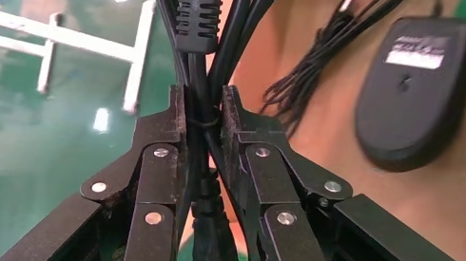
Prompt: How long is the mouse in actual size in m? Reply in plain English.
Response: The span of the mouse along its longest direction is 0.103 m.

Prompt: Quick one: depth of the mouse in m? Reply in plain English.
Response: Looking through the camera, the mouse is about 0.261 m away.

